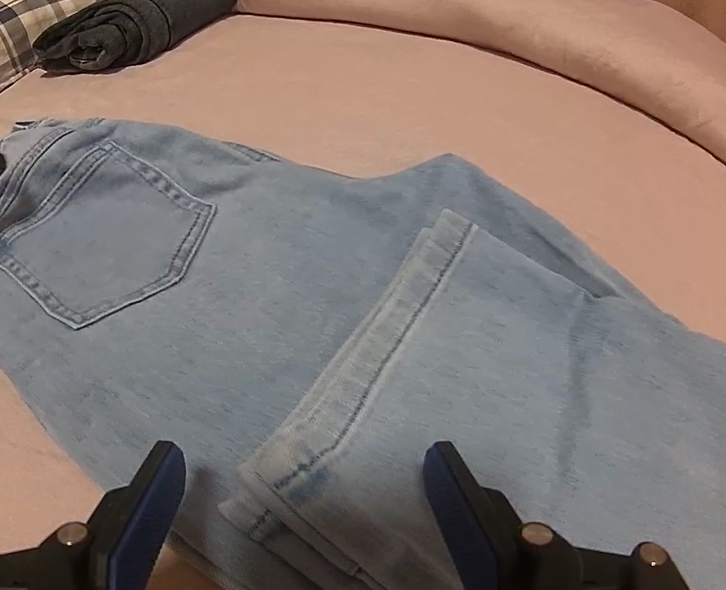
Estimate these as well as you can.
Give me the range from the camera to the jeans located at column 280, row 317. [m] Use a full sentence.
In this image, the depth of the jeans located at column 280, row 317 is roughly 0.165 m.

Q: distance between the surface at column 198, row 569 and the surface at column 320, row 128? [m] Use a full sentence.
In the real scene, the surface at column 198, row 569 and the surface at column 320, row 128 are separated by 0.262 m, point to point.

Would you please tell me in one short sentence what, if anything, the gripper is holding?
The gripper does not appear to be holding anything.

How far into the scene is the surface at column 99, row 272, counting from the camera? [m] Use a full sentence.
The distance between the lens and the surface at column 99, row 272 is 0.172 m.

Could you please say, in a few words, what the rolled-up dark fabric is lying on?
A pink padded surface

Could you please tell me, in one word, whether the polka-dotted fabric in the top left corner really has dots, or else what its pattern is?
Plaid

